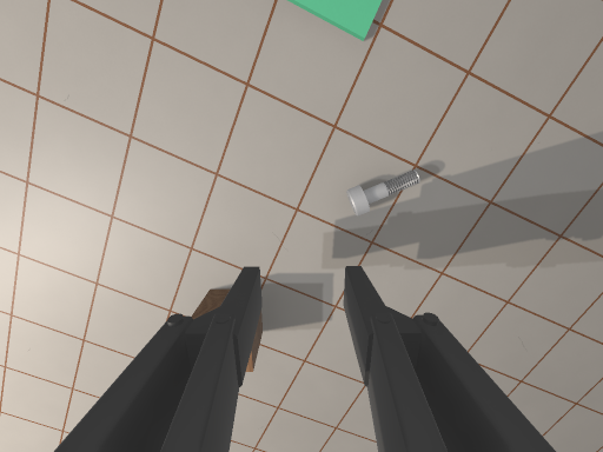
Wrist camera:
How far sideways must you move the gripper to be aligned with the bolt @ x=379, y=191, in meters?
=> right 0.040
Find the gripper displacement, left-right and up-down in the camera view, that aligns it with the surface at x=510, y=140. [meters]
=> right 0.109, up 0.068
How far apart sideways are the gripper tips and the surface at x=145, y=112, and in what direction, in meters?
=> left 0.082
